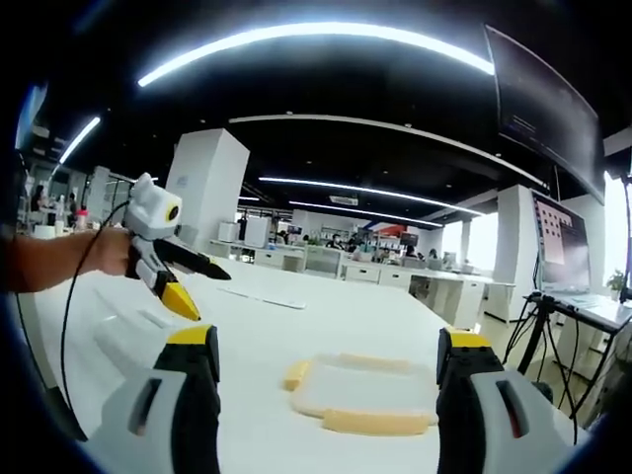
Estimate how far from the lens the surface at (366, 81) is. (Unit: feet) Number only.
6.0
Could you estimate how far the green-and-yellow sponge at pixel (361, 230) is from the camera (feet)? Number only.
green-and-yellow sponge not visible
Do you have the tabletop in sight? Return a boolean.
true
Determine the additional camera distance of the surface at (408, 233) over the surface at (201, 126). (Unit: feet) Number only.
6.6
